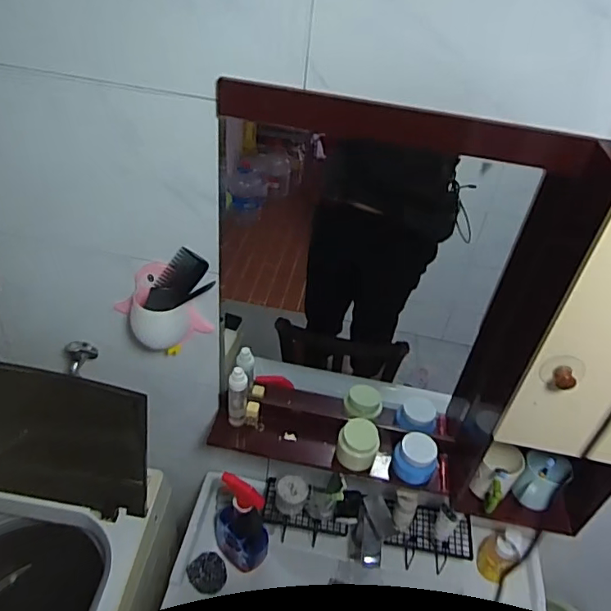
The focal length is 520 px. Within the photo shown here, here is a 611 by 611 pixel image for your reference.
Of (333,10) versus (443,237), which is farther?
(443,237)

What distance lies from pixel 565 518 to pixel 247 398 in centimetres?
67.1

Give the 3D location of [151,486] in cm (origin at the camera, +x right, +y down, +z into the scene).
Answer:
(-36.0, 42.5, 121.2)

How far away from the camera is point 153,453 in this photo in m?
1.25

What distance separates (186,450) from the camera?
129.5 centimetres

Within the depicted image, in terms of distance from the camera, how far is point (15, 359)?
1.20 meters

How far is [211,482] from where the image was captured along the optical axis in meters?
1.33

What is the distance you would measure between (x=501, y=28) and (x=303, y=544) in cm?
114.6

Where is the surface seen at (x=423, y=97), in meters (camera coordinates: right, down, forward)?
(0.156, -0.277, 0.687)

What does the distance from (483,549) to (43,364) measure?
112.2 centimetres

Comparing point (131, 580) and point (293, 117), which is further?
point (131, 580)

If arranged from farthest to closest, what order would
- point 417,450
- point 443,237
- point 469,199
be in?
point 469,199 > point 443,237 > point 417,450

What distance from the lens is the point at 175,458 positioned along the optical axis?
128.8 centimetres

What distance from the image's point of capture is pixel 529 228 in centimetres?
85.7

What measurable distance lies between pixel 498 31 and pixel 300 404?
81.9 cm

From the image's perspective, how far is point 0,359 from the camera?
1.21 meters

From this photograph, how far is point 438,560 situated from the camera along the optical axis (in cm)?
121.2

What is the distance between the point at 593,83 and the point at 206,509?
46.40 inches

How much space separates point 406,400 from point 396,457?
12.7 cm

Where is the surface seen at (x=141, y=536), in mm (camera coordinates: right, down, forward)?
(-371, 523, 1171)

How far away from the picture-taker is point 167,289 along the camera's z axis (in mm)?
928

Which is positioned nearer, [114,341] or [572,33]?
[572,33]

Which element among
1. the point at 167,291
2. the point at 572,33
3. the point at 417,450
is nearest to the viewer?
the point at 572,33
